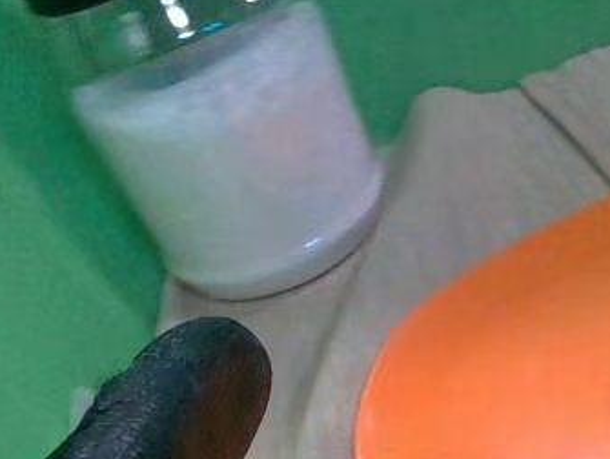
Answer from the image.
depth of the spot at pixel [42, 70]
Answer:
13.4 inches
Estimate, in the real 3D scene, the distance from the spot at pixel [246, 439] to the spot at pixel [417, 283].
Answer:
8.3 inches
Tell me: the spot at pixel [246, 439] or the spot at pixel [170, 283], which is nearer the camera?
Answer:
The spot at pixel [246, 439]
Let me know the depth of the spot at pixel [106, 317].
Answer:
12.2 inches
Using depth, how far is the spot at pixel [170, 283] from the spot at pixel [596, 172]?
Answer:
8.0 inches
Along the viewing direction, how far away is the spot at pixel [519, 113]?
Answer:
15.0 inches
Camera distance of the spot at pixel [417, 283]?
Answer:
11.9 inches
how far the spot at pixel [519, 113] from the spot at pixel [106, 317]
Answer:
8.8 inches
